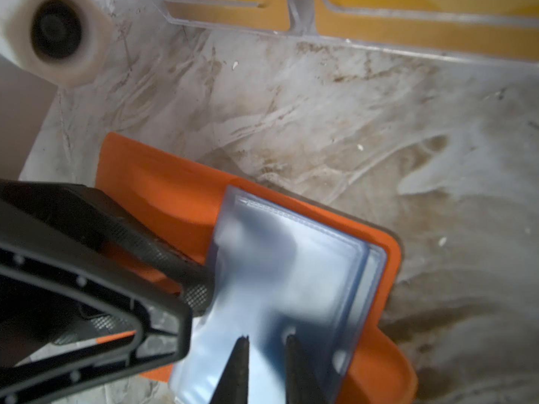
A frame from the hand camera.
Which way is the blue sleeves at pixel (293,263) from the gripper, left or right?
right
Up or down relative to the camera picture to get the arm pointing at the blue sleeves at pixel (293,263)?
up
